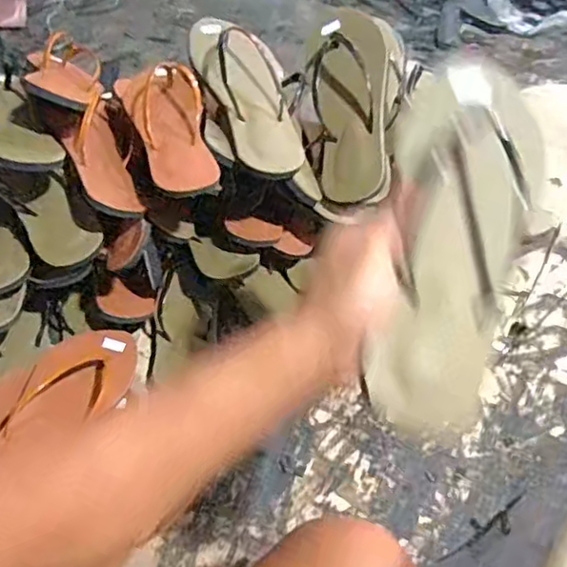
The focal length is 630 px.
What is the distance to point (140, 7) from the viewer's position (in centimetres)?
129.5

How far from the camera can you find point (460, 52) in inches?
44.14

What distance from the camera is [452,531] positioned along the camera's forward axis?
62.6 centimetres

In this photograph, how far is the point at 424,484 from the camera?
0.650 metres

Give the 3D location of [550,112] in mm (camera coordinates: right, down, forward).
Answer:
(410, -263, 1010)

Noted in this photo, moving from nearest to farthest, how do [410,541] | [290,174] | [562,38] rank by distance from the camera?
[410,541], [290,174], [562,38]

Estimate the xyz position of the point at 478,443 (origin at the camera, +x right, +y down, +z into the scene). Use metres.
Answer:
(0.206, 0.170, 0.681)

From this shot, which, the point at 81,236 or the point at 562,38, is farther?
the point at 562,38

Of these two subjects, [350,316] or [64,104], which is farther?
[64,104]

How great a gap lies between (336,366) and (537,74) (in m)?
0.890

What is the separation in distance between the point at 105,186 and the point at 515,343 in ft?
1.639

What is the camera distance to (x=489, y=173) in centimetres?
39.7

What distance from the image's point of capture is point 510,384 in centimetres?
72.3

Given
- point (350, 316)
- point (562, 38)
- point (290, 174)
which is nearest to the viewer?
point (350, 316)

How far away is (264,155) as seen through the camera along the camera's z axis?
67.9cm

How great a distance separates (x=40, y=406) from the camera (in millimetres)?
639

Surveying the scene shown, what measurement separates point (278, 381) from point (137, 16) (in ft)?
3.701

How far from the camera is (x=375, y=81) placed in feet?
2.389

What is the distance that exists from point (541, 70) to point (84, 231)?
81.4 centimetres

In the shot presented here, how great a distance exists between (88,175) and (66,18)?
2.394 ft

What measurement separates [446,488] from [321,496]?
0.417 feet

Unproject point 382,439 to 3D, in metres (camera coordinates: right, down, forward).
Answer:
(0.104, 0.166, 0.676)
